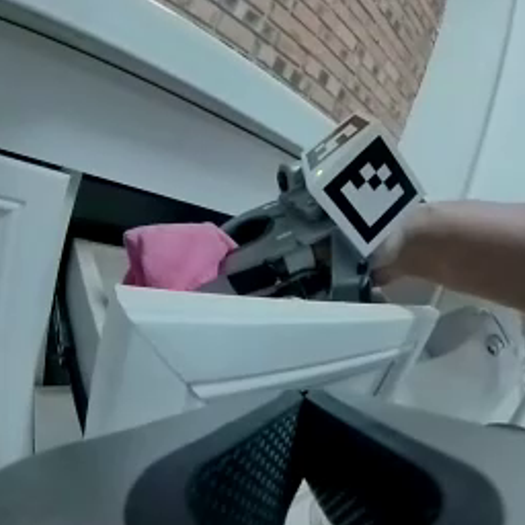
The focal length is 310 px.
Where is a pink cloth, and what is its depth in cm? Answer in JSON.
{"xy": [181, 257], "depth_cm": 19.0}
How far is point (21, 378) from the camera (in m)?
0.23
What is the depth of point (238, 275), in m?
0.21
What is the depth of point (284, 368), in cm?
14.2
